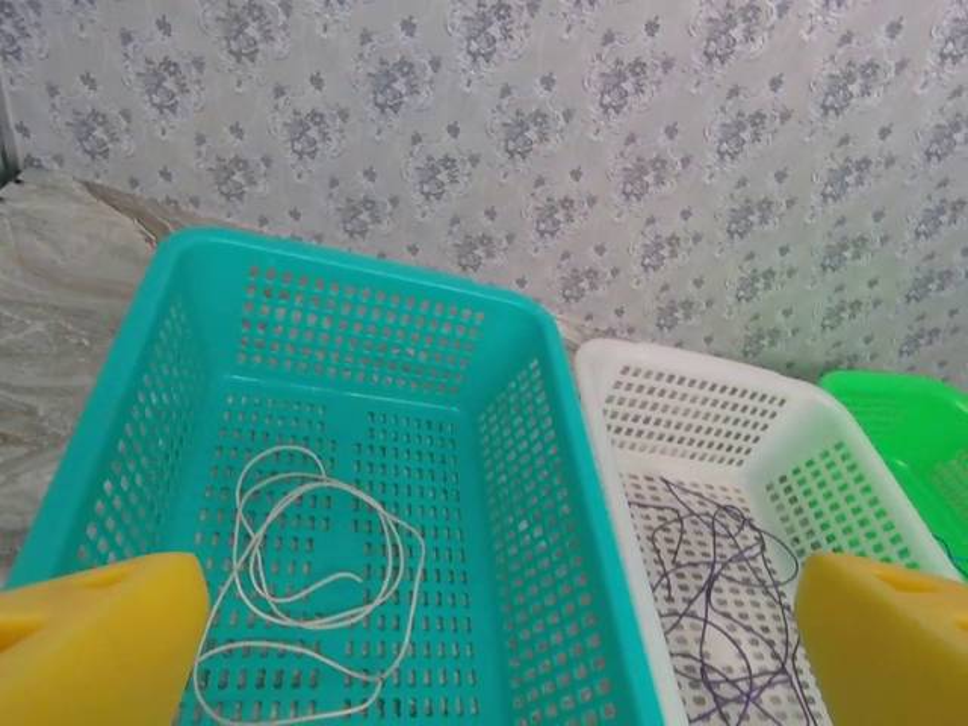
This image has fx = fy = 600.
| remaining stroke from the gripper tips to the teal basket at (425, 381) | 34.1 centimetres. |
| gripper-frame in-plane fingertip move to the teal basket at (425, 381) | Left 5.6 centimetres, then down 14.0 centimetres. |
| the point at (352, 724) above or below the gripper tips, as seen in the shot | Below. |
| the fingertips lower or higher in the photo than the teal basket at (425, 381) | Lower. |
